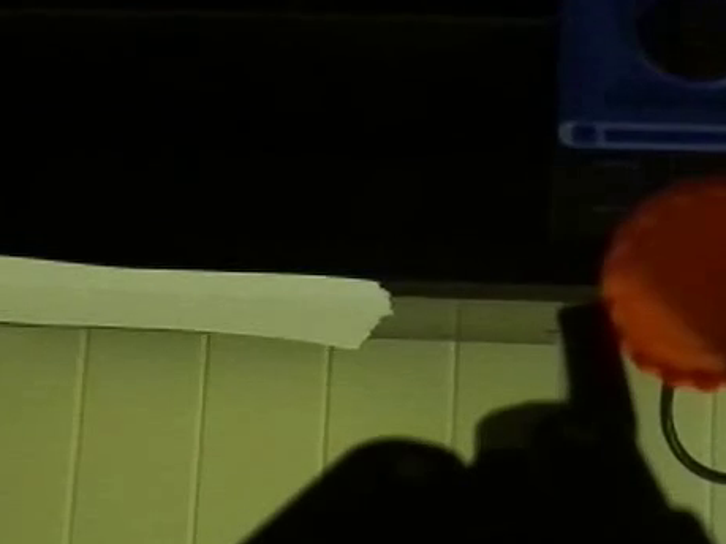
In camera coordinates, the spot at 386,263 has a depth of 0.480 m.
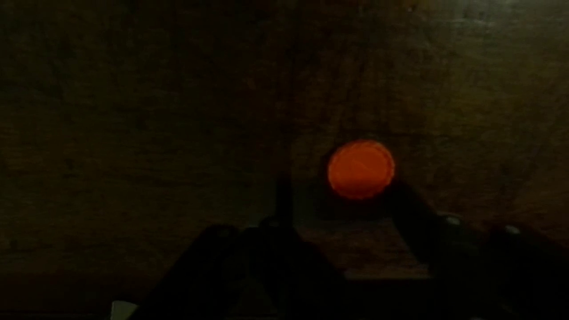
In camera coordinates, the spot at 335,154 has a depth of 0.156 m.
